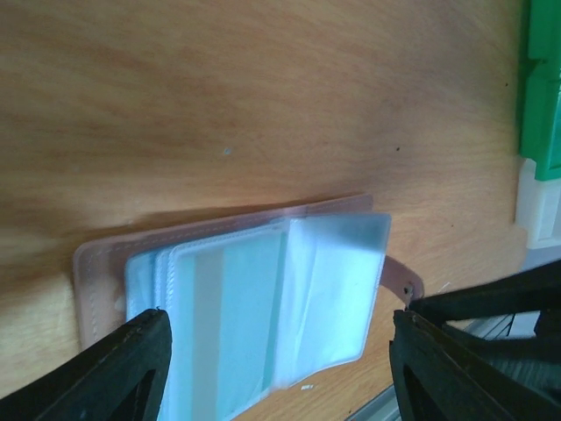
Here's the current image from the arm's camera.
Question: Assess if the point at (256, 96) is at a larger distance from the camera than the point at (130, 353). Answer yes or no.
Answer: yes

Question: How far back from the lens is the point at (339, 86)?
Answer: 16.4 cm

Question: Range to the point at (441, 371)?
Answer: 6.5 cm

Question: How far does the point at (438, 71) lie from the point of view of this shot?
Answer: 22.5 cm

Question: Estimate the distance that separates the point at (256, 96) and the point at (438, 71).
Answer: 15.4 cm

